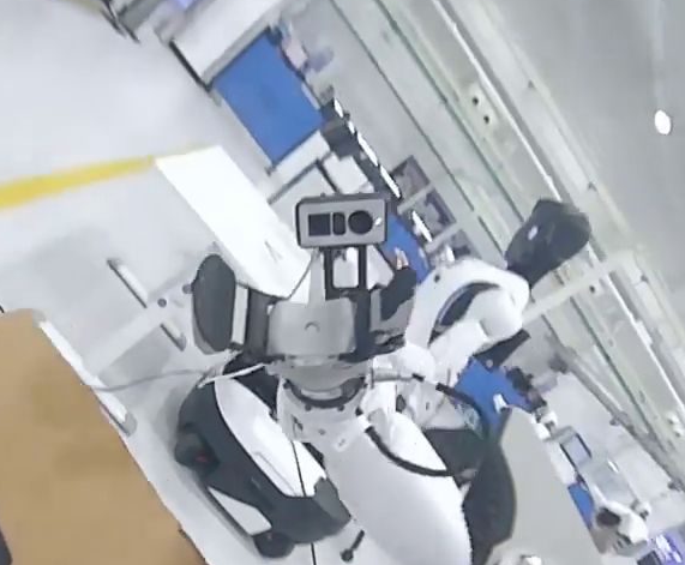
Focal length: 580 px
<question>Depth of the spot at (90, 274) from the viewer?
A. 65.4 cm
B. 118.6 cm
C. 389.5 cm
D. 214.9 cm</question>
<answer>D. 214.9 cm</answer>
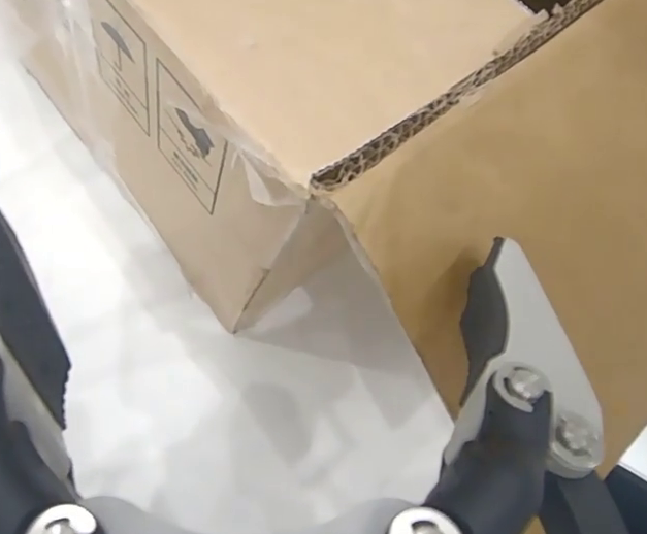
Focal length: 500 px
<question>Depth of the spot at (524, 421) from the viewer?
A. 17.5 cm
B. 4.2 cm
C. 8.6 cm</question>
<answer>C. 8.6 cm</answer>
